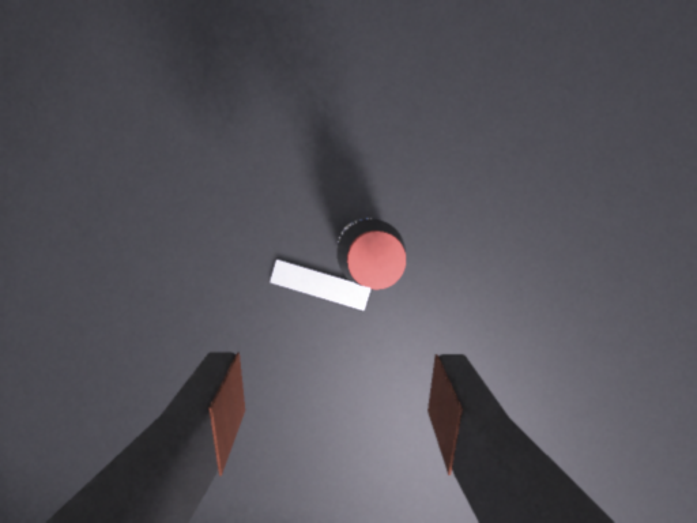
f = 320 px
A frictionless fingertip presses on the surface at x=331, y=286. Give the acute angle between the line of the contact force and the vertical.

~0°.

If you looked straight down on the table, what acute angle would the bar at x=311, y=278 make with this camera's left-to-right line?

~17°.

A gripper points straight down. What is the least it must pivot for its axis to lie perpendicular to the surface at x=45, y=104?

~0°.

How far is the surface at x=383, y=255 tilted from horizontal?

~0°.

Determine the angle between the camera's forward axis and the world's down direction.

~7°.

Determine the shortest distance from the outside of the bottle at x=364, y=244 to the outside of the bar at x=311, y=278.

~1.3 cm.

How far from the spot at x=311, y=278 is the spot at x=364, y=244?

~12.3 cm.

